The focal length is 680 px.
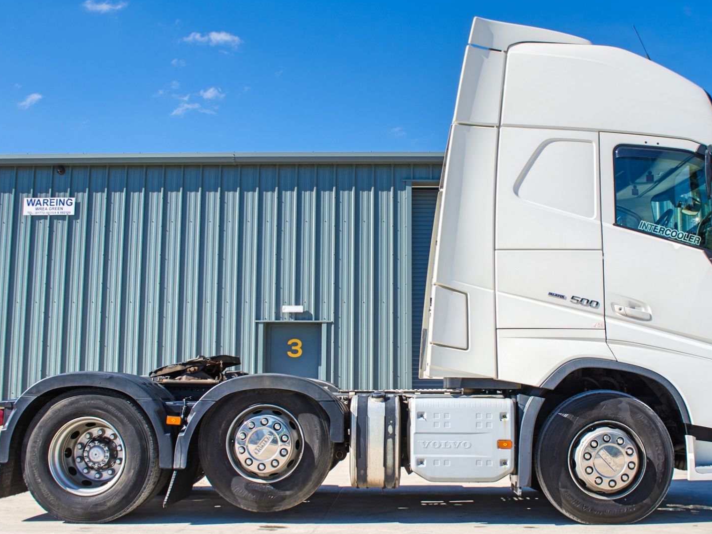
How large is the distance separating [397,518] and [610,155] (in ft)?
12.4

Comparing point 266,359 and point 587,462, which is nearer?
point 587,462

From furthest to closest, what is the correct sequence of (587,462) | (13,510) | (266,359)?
(266,359) > (13,510) > (587,462)

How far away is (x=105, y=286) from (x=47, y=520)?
7469 millimetres

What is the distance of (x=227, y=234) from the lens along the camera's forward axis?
13.0 metres

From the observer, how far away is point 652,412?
5595 mm

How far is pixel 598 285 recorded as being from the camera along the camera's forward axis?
18.6 ft

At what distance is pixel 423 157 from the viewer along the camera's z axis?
42.3 ft

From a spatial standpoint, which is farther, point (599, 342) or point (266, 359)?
point (266, 359)

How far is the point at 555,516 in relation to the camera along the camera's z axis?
618cm

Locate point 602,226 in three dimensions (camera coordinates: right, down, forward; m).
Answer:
(2.11, -0.34, 5.73)

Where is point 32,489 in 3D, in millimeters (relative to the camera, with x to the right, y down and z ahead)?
(-2771, 1907, 5923)

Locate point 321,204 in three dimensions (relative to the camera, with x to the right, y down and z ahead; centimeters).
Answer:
(-65, -118, 1299)

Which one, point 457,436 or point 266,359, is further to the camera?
point 266,359

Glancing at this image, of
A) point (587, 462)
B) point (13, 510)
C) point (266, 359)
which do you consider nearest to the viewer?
point (587, 462)

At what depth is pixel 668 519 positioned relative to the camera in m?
6.03

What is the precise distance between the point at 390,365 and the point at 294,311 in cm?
204

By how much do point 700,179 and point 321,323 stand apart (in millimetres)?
8010

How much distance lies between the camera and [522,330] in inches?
225

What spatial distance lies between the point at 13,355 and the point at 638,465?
37.8 ft

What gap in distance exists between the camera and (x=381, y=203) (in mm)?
12956

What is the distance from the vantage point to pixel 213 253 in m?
13.0

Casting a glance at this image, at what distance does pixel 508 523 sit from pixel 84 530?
3.59 m
